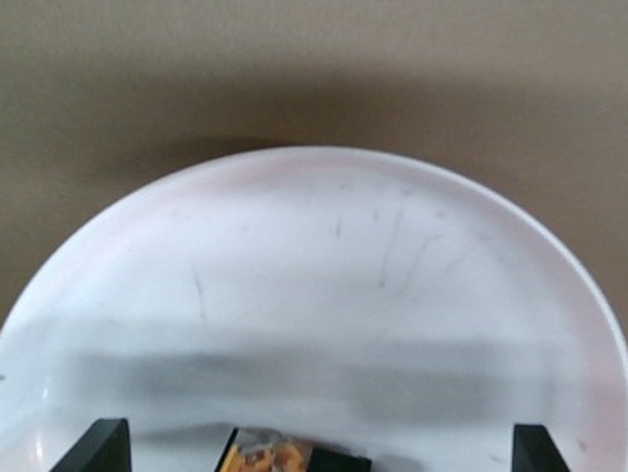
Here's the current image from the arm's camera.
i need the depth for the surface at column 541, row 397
~19.7 centimeters
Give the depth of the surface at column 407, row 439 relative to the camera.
~20.6 centimeters
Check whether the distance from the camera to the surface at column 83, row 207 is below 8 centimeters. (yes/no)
no
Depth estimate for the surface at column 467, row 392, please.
~20.0 centimeters
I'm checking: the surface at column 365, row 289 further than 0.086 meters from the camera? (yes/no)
yes
